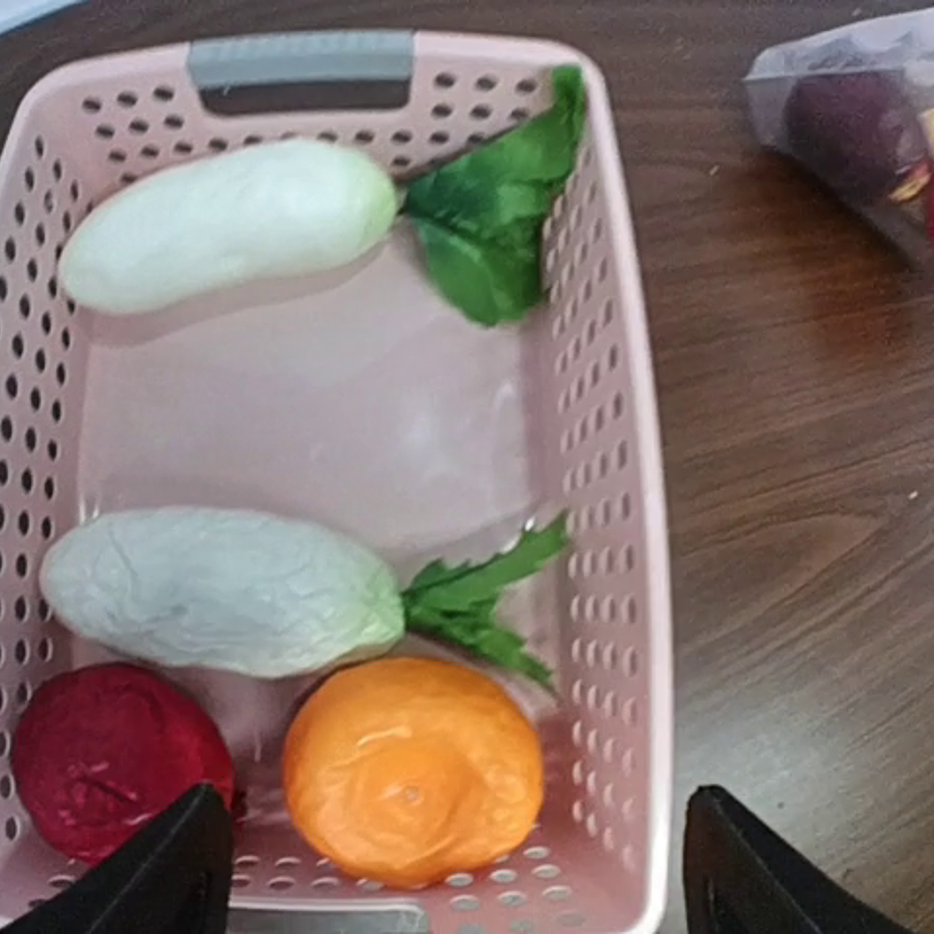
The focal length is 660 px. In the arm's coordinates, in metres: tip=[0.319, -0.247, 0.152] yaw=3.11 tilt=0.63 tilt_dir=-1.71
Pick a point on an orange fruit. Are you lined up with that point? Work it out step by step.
Orange fruit: at (409, 757)
Where the gripper would land if it went straight down: (432, 732)
Gap right in the image ≈ -0.007 m
Gap up in the image ≈ -0.007 m
Image right, in the arm's axes = (cos(yaw), sin(yaw)) = (cos(3.11), sin(3.11)) = (-1.000, 0.032)
Image up, in the arm's axes = (-sin(yaw), cos(yaw)) = (-0.032, -1.000)
Move = gap right × image right + gap up × image up = -0.007 × (-1.000, 0.032) + (-0.007) × (-0.032, -1.000) = (0.007, 0.007) m
Target = tip + move = (0.319, -0.247) + (0.007, 0.007) = (0.326, -0.240) m
Length of the move = √(0.007² + 0.007²) = 0.010 m
Lined up (within 0.02 m)? 0.010 < 0.02, so yes
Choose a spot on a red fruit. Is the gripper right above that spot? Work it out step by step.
Red fruit: at (111, 740)
Where the gripper would land if it went straight down: (432, 732)
Gap right in the image ≈ -0.092 m
Gap up in the image ≈ -0.006 m
Image right, in the arm's axes = (cos(yaw), sin(yaw)) = (cos(3.11), sin(3.11)) = (-1.000, 0.032)
Image up, in the arm's axes = (-sin(yaw), cos(yaw)) = (-0.032, -1.000)
Move = gap right × image right + gap up × image up = -0.092 × (-1.000, 0.032) + (-0.006) × (-0.032, -1.000) = (0.092, 0.003) m
Target = tip + move = (0.319, -0.247) + (0.092, 0.003) = (0.411, -0.244) m
Length of the move = √(0.092² + 0.003²) = 0.092 m
Lined up (within 0.02 m)? 0.092 ≥ 0.02, so no
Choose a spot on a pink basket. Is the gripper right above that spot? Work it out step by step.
Pink basket: at (349, 407)
Where the gripper would land if it went straight down: (432, 732)
Gap right in the image ≈ -0.031 m
Gap up in the image ≈ 0.112 m
Image right, in the arm's axes = (cos(yaw), sin(yaw)) = (cos(3.11), sin(3.11)) = (-1.000, 0.032)
Image up, in the arm's axes = (-sin(yaw), cos(yaw)) = (-0.032, -1.000)
Move = gap right × image right + gap up × image up = -0.031 × (-1.000, 0.032) + 0.112 × (-0.032, -1.000) = (0.027, -0.113) m
Target = tip + move = (0.319, -0.247) + (0.027, -0.113) = (0.346, -0.360) m
Length of the move = √(0.027² + (-0.113)²) = 0.116 m
Lined up (within 0.02 m)? 0.116 ≥ 0.02, so no
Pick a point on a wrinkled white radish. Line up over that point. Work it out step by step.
Wrinkled white radish: at (292, 205)
Where the gripper would land if it went straight down: (432, 732)
Gap right in the image ≈ -0.051 m
Gap up in the image ≈ 0.169 m
Image right, in the arm's axes = (cos(yaw), sin(yaw)) = (cos(3.11), sin(3.11)) = (-1.000, 0.032)
Image up, in the arm's axes = (-sin(yaw), cos(yaw)) = (-0.032, -1.000)
Move = gap right × image right + gap up × image up = -0.051 × (-1.000, 0.032) + 0.169 × (-0.032, -1.000) = (0.046, -0.171) m
Target = tip + move = (0.319, -0.247) + (0.046, -0.171) = (0.365, -0.418) m
Length of the move = √(0.046² + (-0.171)²) = 0.177 m
Already lined up (within 0.02 m)? 0.177 ≥ 0.02, so no
